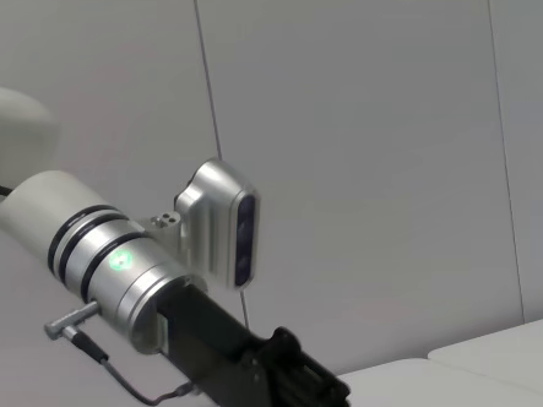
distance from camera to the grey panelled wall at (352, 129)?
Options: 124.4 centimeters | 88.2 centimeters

88.2 centimeters

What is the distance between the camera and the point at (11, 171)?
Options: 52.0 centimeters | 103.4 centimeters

52.0 centimeters

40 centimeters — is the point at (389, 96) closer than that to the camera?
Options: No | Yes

No

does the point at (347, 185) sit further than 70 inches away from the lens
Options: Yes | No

No

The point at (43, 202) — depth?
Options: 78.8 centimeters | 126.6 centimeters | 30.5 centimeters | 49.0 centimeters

49.0 centimeters

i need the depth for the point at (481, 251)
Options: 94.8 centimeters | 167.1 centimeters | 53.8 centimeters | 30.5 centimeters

94.8 centimeters

